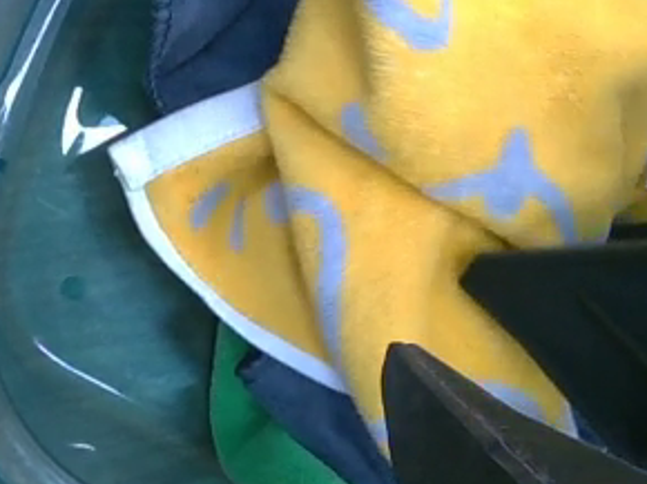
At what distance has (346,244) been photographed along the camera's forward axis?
259mm

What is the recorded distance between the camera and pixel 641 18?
28.4 centimetres

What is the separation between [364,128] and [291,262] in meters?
0.047

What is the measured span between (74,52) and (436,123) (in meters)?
0.124

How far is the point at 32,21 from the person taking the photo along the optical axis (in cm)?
20.3

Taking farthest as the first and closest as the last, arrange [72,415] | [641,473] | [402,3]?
1. [72,415]
2. [402,3]
3. [641,473]

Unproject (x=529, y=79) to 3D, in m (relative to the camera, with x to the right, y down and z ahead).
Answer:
(0.059, -0.048, 0.266)

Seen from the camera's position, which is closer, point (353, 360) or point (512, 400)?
point (353, 360)

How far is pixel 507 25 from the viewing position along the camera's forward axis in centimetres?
26.1

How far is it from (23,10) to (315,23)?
0.082 meters

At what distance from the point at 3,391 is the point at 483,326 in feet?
0.476

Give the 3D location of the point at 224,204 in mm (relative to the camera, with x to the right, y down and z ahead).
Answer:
(-32, -12, 278)

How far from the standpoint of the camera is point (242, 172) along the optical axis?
0.278 meters

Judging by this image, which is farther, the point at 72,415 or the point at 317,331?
the point at 72,415

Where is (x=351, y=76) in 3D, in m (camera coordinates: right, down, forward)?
(0.007, -0.046, 0.247)

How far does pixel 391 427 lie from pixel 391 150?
116 mm

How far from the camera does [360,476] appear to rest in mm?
268

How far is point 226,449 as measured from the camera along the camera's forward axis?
0.296 m

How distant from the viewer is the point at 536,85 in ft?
0.877

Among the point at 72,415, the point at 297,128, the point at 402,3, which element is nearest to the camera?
the point at 402,3

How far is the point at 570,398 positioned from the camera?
0.263 metres

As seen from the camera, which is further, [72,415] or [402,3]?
[72,415]

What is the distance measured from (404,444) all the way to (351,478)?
137mm
